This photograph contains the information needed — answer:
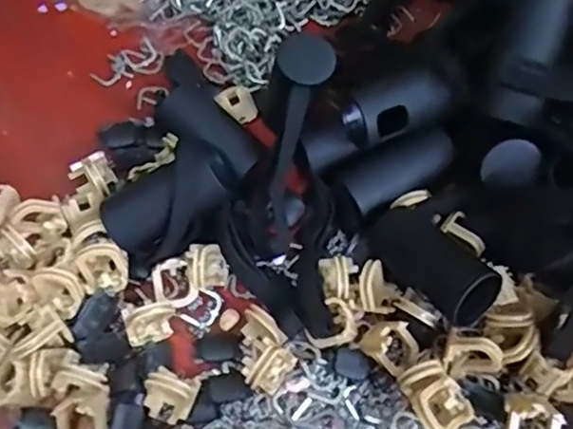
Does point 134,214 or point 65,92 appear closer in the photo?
point 134,214

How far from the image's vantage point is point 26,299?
29.3 centimetres

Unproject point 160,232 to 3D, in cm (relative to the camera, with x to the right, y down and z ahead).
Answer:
(-6.1, 0.9, 29.6)

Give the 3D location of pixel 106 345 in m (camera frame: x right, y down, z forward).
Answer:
(-0.086, 0.063, 0.292)

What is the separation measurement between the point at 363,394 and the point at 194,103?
18.5 cm

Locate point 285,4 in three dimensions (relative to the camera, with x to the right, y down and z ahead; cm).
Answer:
(-0.1, -13.2, 38.5)

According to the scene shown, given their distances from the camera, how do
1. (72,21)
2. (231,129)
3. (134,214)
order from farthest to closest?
(72,21)
(231,129)
(134,214)

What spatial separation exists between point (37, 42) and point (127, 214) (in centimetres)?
15.9

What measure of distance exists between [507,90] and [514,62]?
0.042ft

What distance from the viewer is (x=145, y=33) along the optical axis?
0.382m

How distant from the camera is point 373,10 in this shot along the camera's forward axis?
38.2 centimetres

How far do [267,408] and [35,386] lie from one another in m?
0.105

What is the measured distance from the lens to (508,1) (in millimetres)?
283

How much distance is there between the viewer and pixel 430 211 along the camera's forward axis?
12.36 inches

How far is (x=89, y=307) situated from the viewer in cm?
29.6

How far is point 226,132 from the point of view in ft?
1.138

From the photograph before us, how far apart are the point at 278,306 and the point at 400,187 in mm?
90

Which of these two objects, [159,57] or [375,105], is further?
[159,57]

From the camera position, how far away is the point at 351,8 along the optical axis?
393 mm

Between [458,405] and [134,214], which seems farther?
[134,214]

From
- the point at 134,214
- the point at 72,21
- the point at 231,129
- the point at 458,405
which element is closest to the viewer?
the point at 458,405

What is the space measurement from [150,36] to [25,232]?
0.483ft

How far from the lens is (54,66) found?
1.228 ft
